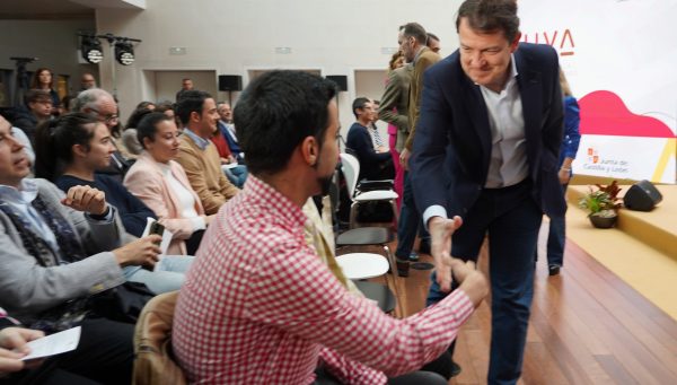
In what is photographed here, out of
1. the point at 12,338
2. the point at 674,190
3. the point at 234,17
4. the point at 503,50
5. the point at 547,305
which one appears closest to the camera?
the point at 12,338

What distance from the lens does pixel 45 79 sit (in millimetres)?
6805

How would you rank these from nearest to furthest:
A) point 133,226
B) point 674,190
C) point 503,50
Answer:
point 503,50 < point 133,226 < point 674,190

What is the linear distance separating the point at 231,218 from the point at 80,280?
2.73ft

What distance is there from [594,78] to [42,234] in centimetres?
641

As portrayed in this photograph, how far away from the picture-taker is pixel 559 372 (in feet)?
7.69

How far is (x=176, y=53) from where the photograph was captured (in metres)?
10.1

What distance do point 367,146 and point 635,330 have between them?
10.4 ft

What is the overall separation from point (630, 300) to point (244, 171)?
3259 mm

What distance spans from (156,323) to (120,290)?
740 mm

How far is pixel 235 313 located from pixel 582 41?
6.71m

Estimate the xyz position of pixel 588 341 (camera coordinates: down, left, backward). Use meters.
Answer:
(0.75, -1.25, -2.65)

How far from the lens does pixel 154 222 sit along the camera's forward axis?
6.41 ft

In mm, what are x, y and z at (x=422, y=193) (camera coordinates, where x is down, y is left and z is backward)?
(4, -269, -1691)

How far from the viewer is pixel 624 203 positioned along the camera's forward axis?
16.5 ft

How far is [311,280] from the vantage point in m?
0.86

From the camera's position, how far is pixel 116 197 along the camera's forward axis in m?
2.41

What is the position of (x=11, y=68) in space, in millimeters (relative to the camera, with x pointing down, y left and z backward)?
(-2440, 6422, -10375)

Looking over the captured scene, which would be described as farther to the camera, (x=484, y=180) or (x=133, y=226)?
(x=133, y=226)

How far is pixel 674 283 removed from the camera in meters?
3.54

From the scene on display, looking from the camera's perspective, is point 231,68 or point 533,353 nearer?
point 533,353

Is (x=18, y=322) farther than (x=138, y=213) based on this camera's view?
No

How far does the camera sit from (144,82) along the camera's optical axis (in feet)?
33.9
